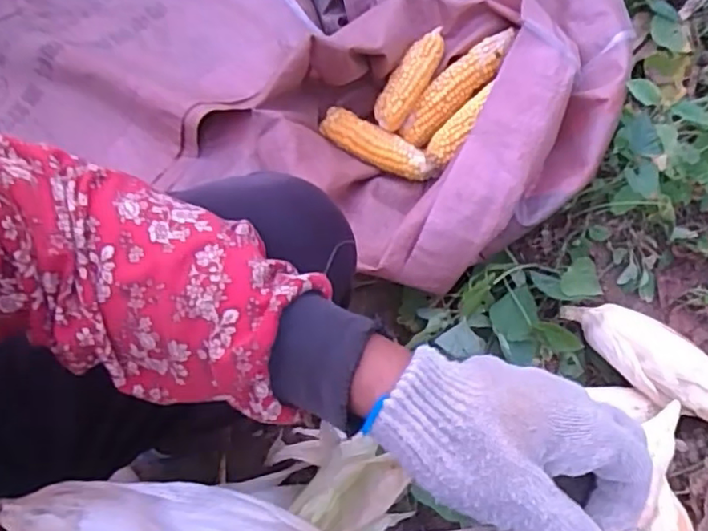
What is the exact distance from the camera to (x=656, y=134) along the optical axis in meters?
0.646

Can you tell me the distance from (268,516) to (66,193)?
0.690ft

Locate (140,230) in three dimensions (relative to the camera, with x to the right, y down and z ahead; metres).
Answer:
(-0.108, -0.018, 0.329)

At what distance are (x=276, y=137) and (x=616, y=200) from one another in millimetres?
410

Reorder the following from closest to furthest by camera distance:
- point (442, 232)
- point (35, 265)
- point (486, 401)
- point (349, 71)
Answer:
point (486, 401)
point (35, 265)
point (442, 232)
point (349, 71)

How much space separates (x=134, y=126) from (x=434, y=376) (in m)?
0.602

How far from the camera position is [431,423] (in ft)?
0.889

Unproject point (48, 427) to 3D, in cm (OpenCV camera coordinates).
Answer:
(-21.0, 11.3, 45.6)

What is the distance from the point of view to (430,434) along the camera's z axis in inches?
10.65

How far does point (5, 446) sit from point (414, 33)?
0.628 meters

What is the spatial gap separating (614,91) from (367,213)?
32.3 centimetres

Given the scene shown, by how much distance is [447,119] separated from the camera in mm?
775

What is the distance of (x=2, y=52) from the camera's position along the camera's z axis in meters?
0.846

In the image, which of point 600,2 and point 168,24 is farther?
point 168,24

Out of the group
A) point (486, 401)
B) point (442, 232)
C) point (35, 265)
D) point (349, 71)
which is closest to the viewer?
point (486, 401)

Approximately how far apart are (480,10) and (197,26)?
0.369 meters

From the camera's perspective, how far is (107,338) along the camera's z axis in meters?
0.333

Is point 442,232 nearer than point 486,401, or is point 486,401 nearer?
point 486,401

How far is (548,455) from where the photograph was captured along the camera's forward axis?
0.271 metres

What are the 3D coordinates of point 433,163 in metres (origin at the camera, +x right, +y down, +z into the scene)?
(0.096, -0.123, 0.726)

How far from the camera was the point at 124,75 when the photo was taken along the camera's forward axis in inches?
30.35

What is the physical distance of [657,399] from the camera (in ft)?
2.194

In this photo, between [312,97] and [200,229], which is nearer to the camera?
[200,229]
